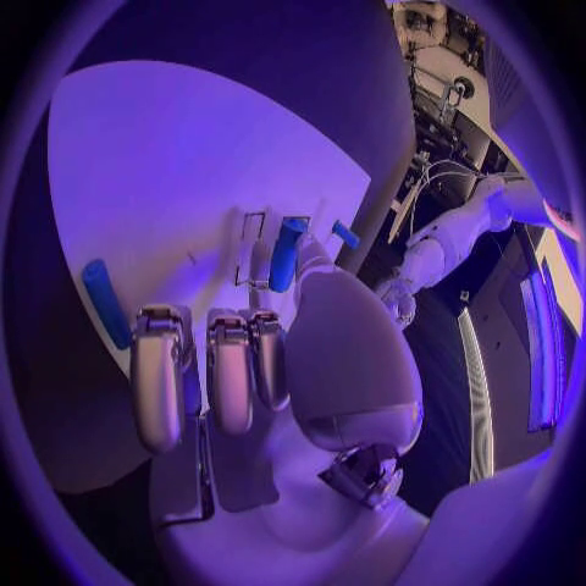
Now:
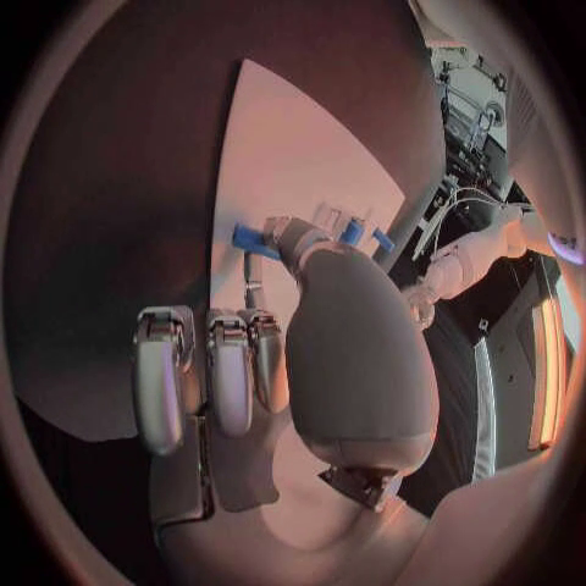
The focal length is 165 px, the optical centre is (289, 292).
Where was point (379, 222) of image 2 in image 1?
[338, 214]
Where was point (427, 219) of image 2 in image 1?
[401, 200]
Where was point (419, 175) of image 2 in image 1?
[386, 153]
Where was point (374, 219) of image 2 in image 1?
[330, 210]
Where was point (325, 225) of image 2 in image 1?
[248, 237]
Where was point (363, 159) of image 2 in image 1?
[296, 134]
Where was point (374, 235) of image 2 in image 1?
[334, 230]
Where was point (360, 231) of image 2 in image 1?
[303, 235]
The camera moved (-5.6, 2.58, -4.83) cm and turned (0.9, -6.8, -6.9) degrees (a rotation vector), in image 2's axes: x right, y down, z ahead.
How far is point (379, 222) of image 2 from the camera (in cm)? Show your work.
In image 1: (338, 214)
Lens distortion: too large to triangulate
Depth by eye ≈ 29.3 cm
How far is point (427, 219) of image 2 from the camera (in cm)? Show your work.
In image 1: (401, 200)
Lens distortion: too large to triangulate
Depth by eye ≈ 123.4 cm
